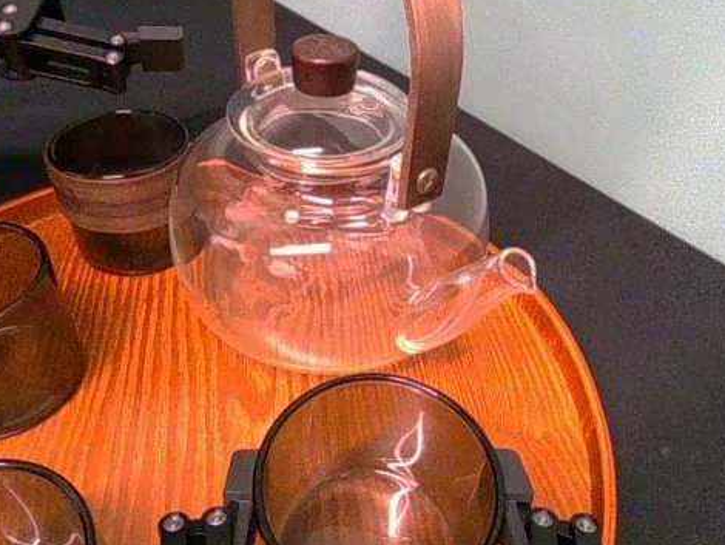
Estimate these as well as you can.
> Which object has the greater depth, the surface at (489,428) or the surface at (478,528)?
The surface at (489,428), I'd say.
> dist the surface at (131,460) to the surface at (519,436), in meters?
Estimated: 0.151 m.
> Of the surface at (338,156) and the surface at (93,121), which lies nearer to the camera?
the surface at (338,156)
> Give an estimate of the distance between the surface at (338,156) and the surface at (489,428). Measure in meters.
Best guess: 0.123 m.
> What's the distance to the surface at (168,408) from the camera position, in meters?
The camera is 0.246 m from the surface at (168,408).
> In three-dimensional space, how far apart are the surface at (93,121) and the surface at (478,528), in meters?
Roughly 0.267 m in a straight line.
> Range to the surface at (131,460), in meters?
That's 0.227 m.
